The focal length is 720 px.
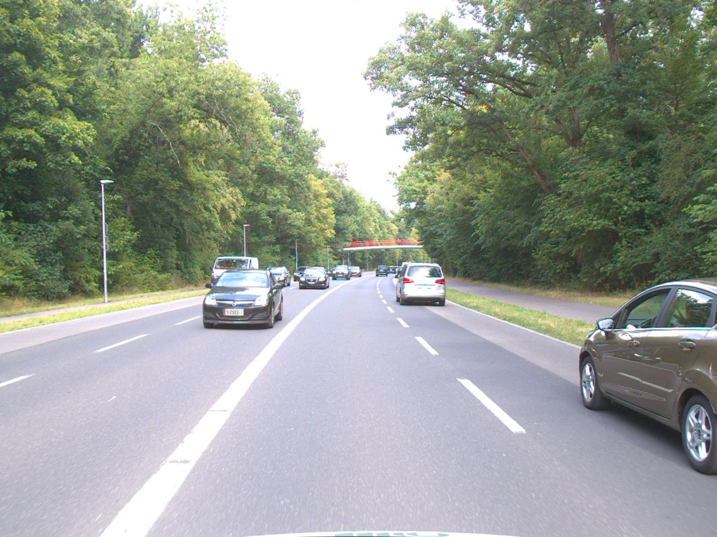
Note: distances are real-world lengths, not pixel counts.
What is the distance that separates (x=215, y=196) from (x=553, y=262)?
28353 millimetres

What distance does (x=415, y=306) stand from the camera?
2856 centimetres

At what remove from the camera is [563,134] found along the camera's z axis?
1562 inches

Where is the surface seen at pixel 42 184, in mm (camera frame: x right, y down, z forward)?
(-14424, -3681, 32965)

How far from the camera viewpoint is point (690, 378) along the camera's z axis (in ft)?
19.0

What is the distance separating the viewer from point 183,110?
35.2 m

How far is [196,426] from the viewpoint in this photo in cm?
697

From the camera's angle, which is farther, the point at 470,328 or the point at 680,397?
the point at 470,328

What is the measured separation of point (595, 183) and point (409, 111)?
48.7 feet

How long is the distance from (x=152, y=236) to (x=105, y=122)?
1279 centimetres

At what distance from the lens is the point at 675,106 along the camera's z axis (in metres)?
34.4

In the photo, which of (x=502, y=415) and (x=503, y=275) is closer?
(x=502, y=415)

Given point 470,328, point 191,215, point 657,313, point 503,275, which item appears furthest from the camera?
point 503,275

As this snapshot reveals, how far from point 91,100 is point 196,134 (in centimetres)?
1189

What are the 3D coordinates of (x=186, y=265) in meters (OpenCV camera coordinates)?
(-13.51, -0.25, 56.84)

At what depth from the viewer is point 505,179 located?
1785 inches

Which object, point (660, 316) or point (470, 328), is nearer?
point (660, 316)

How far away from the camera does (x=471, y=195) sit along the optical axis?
178 ft

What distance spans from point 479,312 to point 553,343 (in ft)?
35.4

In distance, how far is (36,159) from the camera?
3069cm

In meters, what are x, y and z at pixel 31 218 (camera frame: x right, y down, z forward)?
(-14.81, -2.18, 32.67)

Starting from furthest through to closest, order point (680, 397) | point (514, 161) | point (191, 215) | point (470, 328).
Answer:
point (191, 215), point (514, 161), point (470, 328), point (680, 397)

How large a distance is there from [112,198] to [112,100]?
5.72 metres
